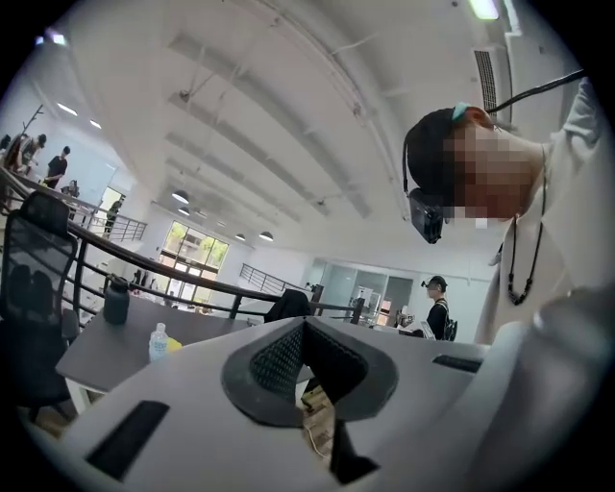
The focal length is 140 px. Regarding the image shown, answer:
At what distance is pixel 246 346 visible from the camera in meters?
0.066

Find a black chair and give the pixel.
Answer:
(34, 287)

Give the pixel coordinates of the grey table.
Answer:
[105, 356]

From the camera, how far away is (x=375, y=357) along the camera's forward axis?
58 mm

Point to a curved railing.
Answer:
(144, 258)

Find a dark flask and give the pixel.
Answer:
[115,300]
